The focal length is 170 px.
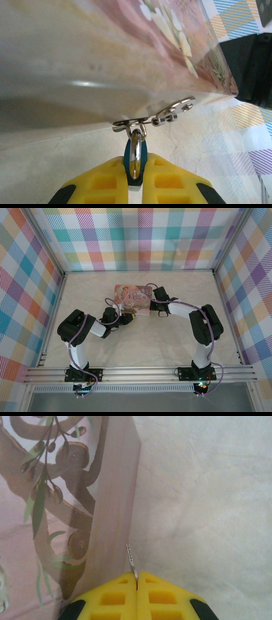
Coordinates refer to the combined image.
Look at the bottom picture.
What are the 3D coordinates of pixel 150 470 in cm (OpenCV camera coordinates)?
(1.4, -4.2, 14.5)

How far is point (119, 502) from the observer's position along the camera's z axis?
0.115 meters

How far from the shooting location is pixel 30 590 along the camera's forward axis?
0.062m

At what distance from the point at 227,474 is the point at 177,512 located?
0.048 metres

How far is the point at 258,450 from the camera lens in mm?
126

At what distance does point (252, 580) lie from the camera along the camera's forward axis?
11.6cm

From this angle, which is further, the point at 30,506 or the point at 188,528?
the point at 188,528

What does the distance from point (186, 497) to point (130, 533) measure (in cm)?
5.5

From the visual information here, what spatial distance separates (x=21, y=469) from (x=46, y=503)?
18 millimetres

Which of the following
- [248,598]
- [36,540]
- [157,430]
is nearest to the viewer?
[36,540]

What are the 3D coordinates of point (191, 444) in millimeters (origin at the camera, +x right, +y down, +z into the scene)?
(49, -62, 139)

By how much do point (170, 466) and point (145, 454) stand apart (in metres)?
0.024

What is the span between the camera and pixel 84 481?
0.072 meters

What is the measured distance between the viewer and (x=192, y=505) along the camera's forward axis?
0.437ft

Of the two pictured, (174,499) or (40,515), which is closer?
(40,515)

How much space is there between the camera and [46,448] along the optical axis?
0.222 ft

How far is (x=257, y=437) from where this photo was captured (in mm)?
128
